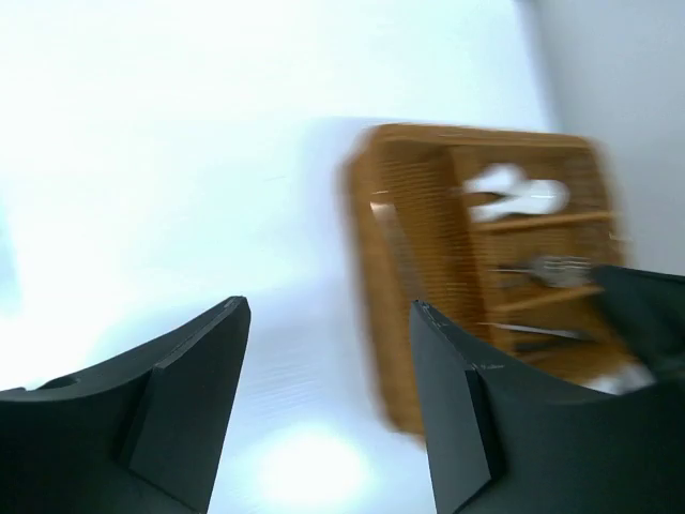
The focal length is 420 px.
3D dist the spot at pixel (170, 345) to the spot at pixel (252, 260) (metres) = 0.26
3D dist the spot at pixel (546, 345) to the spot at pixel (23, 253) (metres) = 0.54
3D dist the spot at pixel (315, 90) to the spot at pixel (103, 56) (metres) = 0.19
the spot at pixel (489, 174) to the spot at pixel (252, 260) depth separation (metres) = 0.14
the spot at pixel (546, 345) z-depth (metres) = 0.53
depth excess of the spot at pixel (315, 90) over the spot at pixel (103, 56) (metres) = 0.10
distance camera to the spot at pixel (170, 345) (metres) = 0.10
